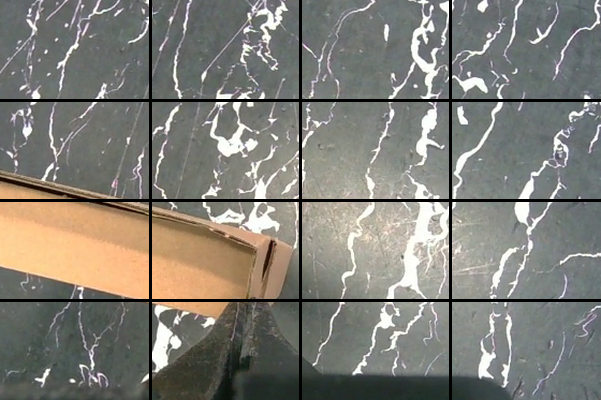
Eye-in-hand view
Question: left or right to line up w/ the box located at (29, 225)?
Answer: left

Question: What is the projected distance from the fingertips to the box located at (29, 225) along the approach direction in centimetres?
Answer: 3.0 centimeters

